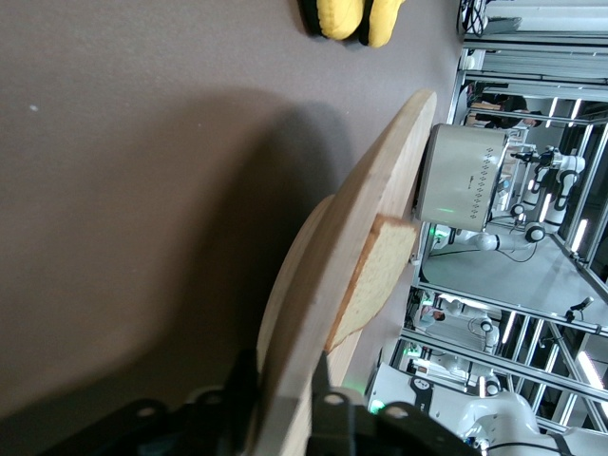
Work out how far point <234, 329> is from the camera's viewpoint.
It's about 19.3 cm away.

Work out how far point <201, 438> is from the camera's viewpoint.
It's about 9.1 cm away.

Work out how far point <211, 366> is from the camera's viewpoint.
It's about 17.9 cm away.

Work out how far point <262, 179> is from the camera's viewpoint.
It's about 18.6 cm away.

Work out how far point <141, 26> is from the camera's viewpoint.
It's about 10.3 cm away.

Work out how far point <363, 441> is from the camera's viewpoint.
It's about 10.6 cm away.

